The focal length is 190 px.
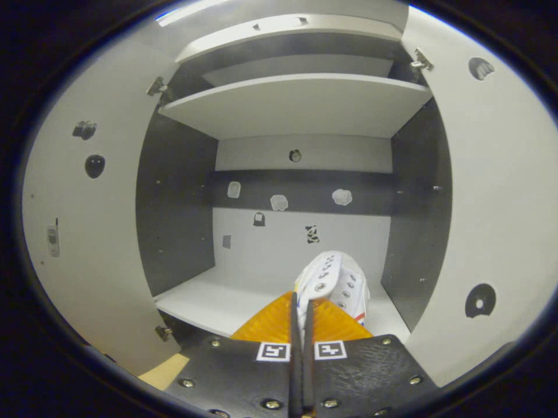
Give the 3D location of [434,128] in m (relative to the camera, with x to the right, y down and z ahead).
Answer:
(0.216, -0.135, 0.171)

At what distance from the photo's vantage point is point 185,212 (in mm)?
405

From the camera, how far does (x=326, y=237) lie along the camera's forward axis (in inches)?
17.45

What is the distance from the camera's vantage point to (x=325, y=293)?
0.121 metres

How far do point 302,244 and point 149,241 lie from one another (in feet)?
1.174

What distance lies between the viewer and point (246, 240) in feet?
1.655

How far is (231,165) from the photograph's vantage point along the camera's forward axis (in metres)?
0.498

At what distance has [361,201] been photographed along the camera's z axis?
41.6 cm

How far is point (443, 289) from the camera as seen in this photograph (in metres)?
0.125

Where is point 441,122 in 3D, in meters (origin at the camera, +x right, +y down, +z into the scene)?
(0.209, -0.135, 0.148)

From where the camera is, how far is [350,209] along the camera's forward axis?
0.424 metres

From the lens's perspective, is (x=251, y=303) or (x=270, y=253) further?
(x=270, y=253)

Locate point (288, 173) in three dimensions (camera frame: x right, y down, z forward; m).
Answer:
(0.023, -0.102, 0.460)

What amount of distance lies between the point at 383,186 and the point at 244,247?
16.31 inches

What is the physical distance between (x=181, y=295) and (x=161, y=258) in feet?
0.343

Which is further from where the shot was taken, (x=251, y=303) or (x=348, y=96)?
(x=251, y=303)

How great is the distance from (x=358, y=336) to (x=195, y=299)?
0.373 m

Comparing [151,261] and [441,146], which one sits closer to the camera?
[441,146]

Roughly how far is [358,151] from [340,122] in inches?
4.25

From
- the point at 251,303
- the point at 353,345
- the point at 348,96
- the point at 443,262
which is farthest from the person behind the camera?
the point at 251,303

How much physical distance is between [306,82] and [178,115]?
269 millimetres

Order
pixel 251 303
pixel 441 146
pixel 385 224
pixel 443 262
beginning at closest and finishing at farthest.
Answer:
pixel 443 262, pixel 441 146, pixel 251 303, pixel 385 224

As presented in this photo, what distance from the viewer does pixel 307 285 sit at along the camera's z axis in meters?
0.137
